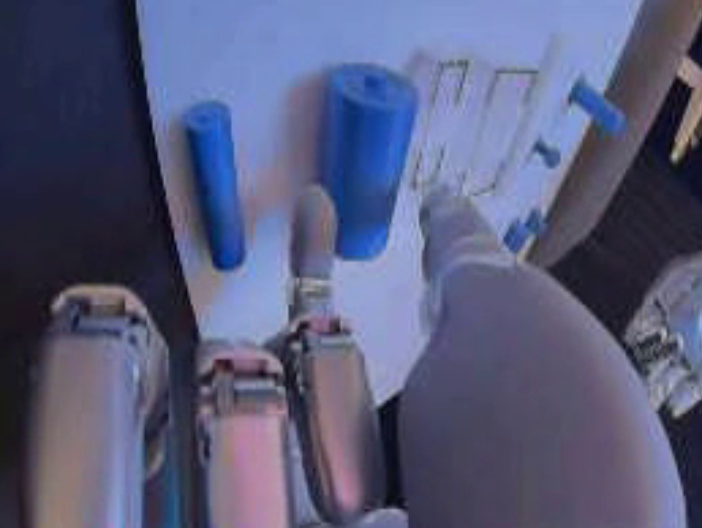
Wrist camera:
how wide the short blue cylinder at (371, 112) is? approx. 31 mm
